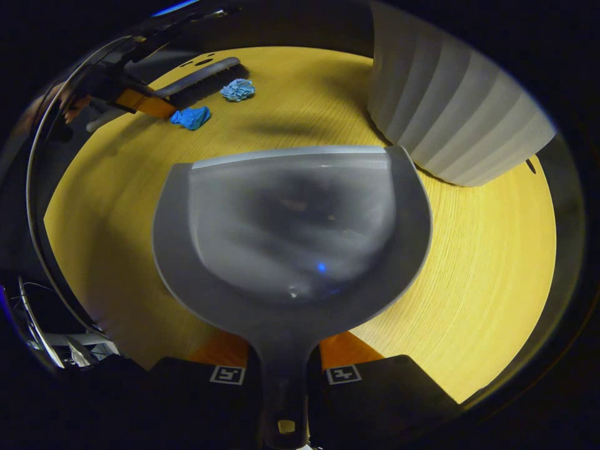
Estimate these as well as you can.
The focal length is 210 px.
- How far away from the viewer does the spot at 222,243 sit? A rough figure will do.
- Roughly 15 cm.
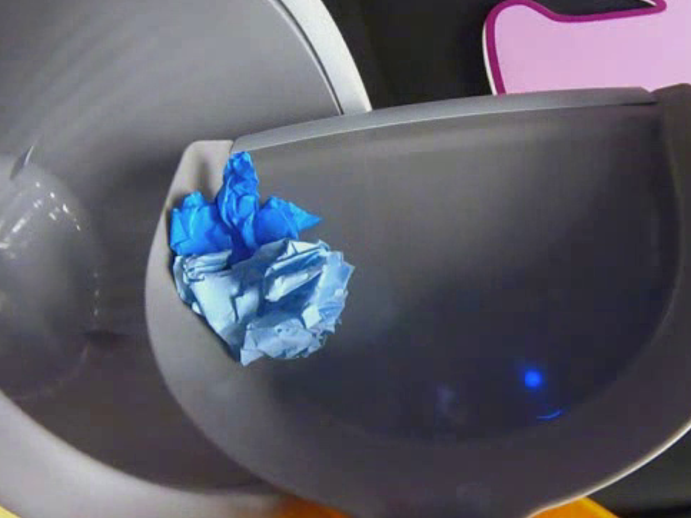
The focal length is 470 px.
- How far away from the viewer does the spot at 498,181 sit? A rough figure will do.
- Roughly 15 cm.
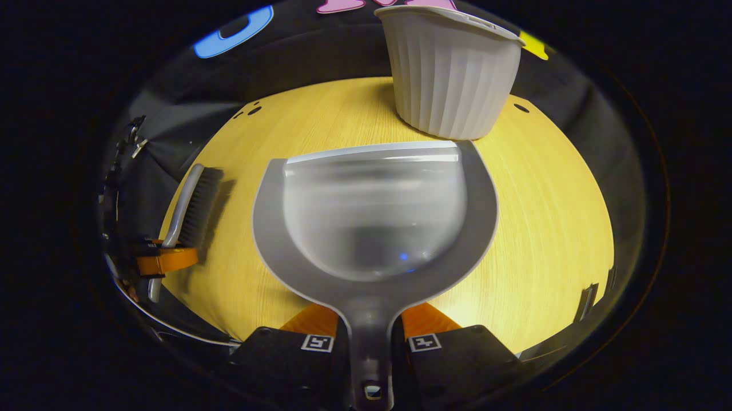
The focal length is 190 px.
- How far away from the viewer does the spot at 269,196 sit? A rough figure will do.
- Roughly 16 cm.
